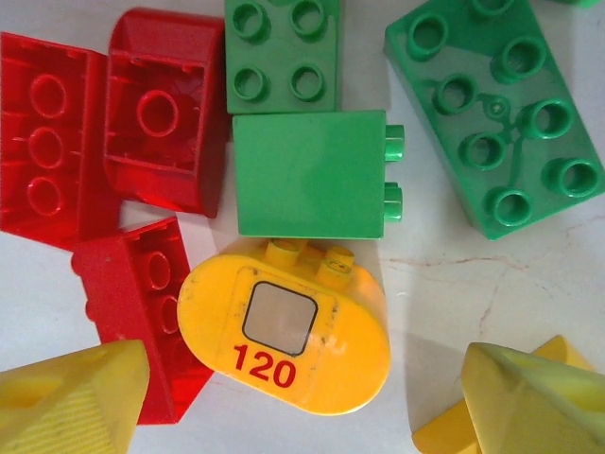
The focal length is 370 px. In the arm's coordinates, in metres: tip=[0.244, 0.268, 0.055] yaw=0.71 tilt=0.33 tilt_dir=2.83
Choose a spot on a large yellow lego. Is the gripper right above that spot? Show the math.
Large yellow lego: pixel (448, 434)
Where the gripper would land: (311, 343)
Offset right in the picture ≈ 0.043 m
Offset up in the picture ≈ -0.041 m
Picture right, in the arm's axes = (cos(yaw), sin(yaw)) = (cos(0.71), sin(0.71)) = (0.758, 0.652)
Picture up, in the arm's axes = (-sin(yaw), cos(yaw)) = (-0.652, 0.758)
Move = offset right · picture right + offset up · picture up = 0.043 · (0.758, 0.652) + (-0.041) · (-0.652, 0.758) = (0.059, -0.003) m
Goal = tip + move = (0.244, 0.268) + (0.059, -0.003) = (0.303, 0.265) m
Length of the move = √(0.059² + (-0.003)²) = 0.059 m
Lined up (within 0.02 m)? 0.059 ≥ 0.02, so no
